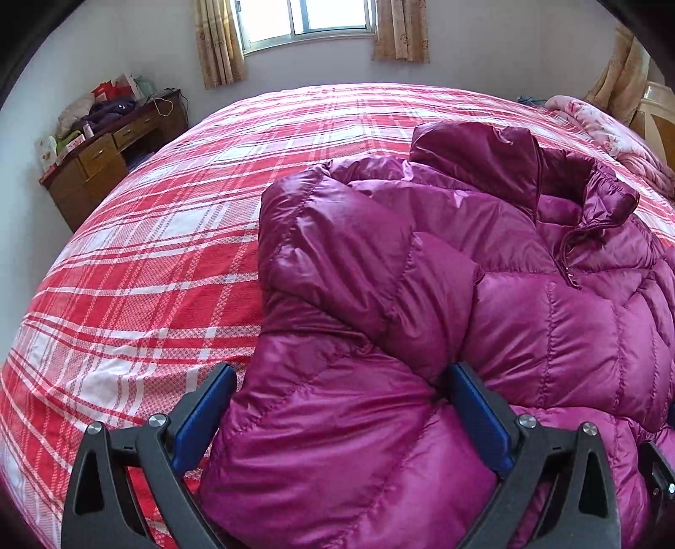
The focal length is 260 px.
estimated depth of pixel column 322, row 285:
10 cm
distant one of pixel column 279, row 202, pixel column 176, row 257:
Pixel column 176, row 257
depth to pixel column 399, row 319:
10 cm
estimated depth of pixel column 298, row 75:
132 cm
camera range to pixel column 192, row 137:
48 cm
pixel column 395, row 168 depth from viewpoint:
16 cm
